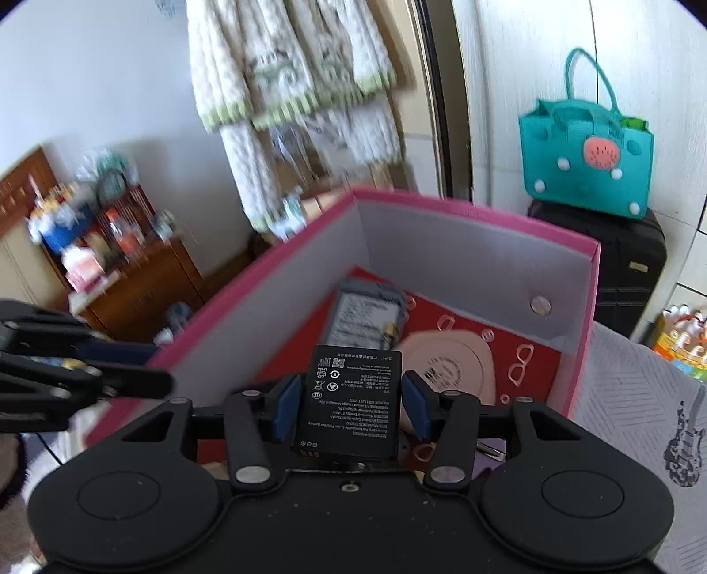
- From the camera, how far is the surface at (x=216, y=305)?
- About 20.6 cm from the camera.
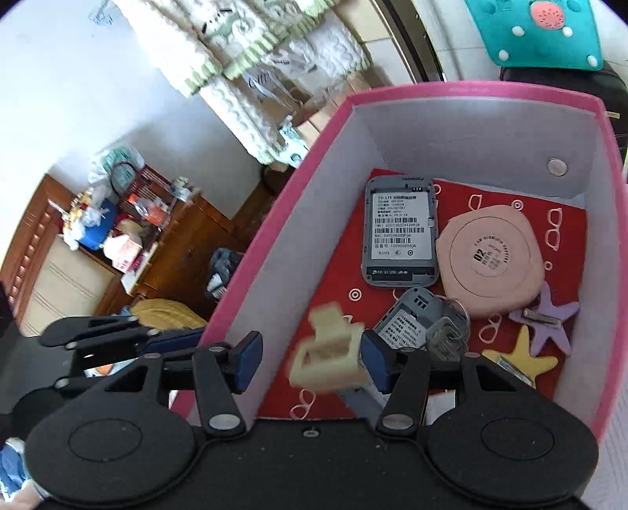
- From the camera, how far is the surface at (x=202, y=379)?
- About 7.4 cm from the camera.
